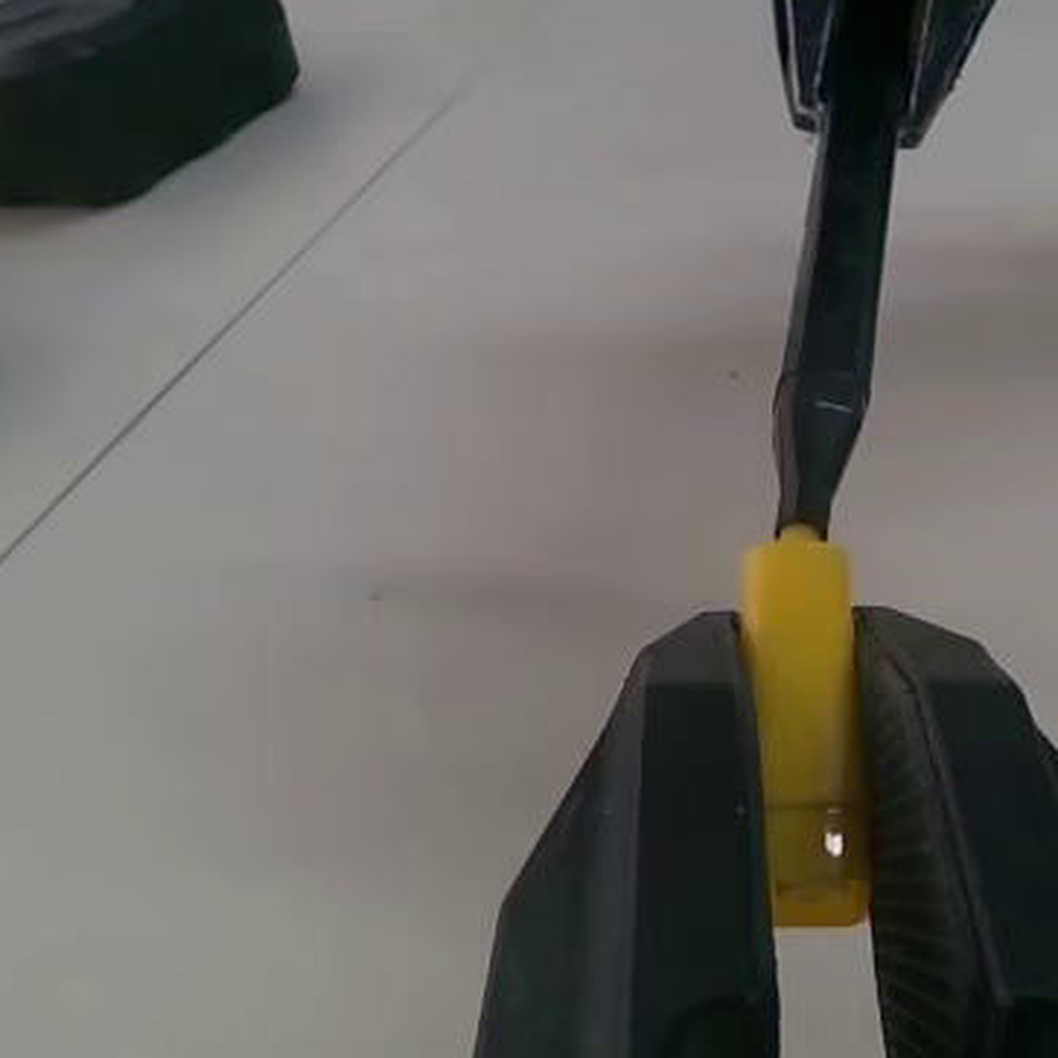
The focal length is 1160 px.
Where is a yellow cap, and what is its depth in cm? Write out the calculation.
Position in the image: (794, 610)
Opposite edges: (790, 528), (819, 924)
Size in the image = √((819 − 790)² + (924 − 528)²) = 397 px
True size ≈ 3.3 cm
Distance from the camera = focal length × true size ÷ size in the image = 1160 × 3.3 ÷ 397 = 9.6 cm
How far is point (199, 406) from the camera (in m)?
0.33
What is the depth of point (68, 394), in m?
0.35
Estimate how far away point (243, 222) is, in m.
0.42
